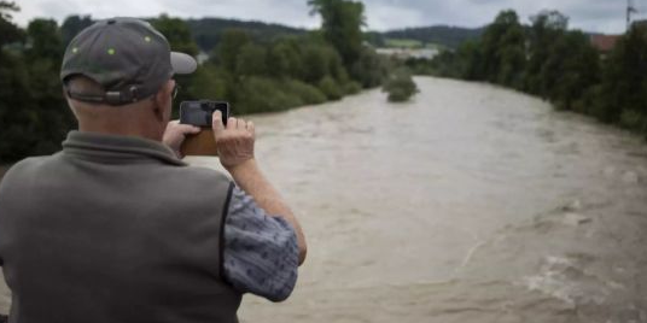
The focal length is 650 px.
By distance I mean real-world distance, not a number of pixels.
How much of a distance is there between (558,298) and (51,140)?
1522 centimetres

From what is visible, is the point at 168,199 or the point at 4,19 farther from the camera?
the point at 4,19

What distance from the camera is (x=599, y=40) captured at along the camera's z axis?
60.3 meters

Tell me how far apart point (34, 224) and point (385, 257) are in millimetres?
10157

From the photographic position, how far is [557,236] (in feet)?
40.4

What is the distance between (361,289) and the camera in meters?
9.73

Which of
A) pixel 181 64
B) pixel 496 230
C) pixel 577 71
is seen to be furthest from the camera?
pixel 577 71

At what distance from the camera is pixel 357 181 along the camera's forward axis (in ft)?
55.1

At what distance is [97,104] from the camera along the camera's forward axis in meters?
1.18

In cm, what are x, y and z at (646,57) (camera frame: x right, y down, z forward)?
(1346, -436, 2728)

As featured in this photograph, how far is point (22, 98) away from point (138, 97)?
62.9 ft

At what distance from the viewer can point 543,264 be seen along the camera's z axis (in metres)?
10.8

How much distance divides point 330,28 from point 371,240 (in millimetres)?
45130

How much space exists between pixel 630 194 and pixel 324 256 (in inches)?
332

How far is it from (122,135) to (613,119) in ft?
98.8

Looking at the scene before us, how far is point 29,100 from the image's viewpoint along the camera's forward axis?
18527 millimetres

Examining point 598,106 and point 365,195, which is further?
point 598,106

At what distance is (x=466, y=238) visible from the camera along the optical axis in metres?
12.2

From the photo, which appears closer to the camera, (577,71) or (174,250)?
(174,250)

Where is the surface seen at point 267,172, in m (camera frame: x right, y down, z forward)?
(-1.54, 0.31, 17.77)

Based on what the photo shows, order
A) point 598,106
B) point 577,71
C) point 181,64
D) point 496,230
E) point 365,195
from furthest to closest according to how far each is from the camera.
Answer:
point 577,71, point 598,106, point 365,195, point 496,230, point 181,64

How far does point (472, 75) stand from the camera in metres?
71.4

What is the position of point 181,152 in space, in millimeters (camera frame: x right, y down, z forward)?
(-329, -21, 1498)
